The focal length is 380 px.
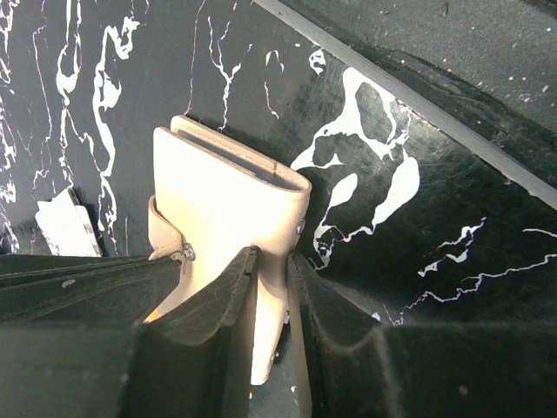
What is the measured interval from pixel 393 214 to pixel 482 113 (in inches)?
1.52

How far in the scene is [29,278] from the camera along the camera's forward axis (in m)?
0.144

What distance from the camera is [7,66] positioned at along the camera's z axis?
265mm

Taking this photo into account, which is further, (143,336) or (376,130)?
(376,130)

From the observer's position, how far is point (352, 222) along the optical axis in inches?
5.11

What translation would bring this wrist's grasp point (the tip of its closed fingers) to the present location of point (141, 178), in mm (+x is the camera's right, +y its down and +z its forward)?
(-71, -35, 54)

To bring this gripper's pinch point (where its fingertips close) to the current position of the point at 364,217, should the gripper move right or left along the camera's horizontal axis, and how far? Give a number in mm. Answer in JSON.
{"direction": "right", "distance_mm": 31}

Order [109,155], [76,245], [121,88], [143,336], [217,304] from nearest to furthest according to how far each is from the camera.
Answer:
[143,336] → [217,304] → [121,88] → [109,155] → [76,245]

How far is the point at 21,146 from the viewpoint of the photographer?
0.297 m

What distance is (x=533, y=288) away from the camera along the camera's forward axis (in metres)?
0.101

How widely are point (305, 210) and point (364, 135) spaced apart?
1.33 inches

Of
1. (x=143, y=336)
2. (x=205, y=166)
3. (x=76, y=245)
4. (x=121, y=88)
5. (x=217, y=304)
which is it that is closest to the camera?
(x=143, y=336)

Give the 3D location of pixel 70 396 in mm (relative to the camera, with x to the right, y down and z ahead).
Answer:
(-17, 15, 29)

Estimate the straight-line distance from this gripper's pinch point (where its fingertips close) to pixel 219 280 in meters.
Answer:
0.045

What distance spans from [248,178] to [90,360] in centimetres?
10.8

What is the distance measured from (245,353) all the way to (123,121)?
0.146 m

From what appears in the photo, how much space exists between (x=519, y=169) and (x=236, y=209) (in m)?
0.093

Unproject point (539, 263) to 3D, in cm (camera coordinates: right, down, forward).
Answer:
(6.9, 1.4, 9.8)

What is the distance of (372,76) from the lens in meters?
0.113

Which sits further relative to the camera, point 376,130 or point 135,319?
point 135,319

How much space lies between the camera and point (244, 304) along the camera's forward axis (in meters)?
0.096

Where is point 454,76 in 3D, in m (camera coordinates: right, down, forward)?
(0.052, -0.039, 0.111)

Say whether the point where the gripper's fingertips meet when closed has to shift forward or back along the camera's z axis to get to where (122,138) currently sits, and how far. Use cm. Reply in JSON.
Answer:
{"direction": "forward", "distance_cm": 5.2}

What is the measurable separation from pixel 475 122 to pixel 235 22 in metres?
0.087

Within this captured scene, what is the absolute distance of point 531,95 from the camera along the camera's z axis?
101mm

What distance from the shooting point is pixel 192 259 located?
0.172 m

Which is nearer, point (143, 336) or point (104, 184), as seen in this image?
point (143, 336)
